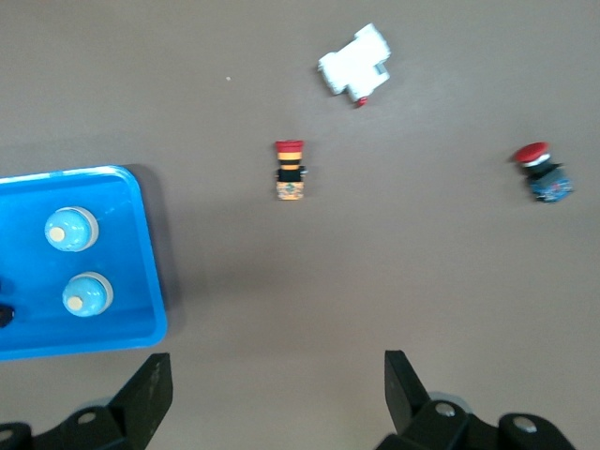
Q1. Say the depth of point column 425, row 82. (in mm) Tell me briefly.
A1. The camera is separated from point column 425, row 82 by 473 millimeters.

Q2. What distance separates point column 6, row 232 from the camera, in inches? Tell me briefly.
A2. Point column 6, row 232 lies at roughly 20.6 inches from the camera.

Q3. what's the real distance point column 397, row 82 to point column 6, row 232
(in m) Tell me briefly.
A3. Straight-line distance, point column 397, row 82 to point column 6, row 232: 0.593 meters.

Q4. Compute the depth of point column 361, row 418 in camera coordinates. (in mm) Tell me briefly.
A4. The distance between the lens and point column 361, row 418 is 582 millimeters.

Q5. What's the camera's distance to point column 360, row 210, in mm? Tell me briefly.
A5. The distance from the camera to point column 360, row 210 is 510 millimeters.

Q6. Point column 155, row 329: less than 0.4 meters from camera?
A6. no

